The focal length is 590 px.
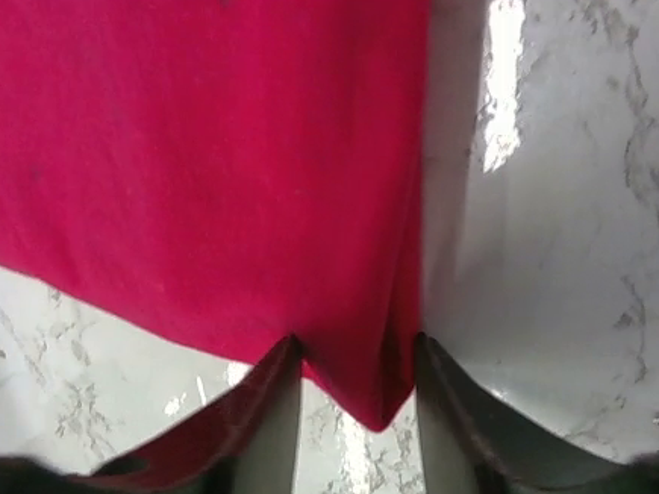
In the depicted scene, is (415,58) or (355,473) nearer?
(415,58)

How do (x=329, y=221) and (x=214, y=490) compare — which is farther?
(x=329, y=221)

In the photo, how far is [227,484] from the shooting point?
6.6 centimetres

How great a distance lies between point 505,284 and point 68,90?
0.130 metres

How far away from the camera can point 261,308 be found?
157 mm

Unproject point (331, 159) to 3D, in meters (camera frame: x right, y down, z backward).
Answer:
(0.000, -0.019, -0.129)

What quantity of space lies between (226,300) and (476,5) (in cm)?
9.6

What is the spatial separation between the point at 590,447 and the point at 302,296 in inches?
3.04

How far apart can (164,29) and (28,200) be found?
0.303 ft

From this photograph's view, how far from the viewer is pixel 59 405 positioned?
316mm

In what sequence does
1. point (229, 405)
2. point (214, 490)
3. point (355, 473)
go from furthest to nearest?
point (355, 473) → point (229, 405) → point (214, 490)

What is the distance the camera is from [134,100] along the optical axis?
0.153 meters

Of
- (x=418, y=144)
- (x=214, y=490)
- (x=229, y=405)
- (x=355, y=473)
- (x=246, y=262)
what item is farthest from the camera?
(x=355, y=473)

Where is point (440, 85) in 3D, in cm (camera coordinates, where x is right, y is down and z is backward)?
(2.2, -3.3, -12.0)

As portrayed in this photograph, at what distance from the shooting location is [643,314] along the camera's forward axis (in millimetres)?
113

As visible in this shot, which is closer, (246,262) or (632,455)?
(632,455)

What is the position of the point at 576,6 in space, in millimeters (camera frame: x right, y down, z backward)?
(42, -41, -99)

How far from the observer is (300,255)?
0.473 feet

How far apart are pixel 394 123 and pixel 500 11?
2.8cm

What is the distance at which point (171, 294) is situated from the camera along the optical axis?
17.0cm

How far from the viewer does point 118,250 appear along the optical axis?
0.586 feet

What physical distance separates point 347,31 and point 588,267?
0.066 meters

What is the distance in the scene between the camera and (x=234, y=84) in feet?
0.442
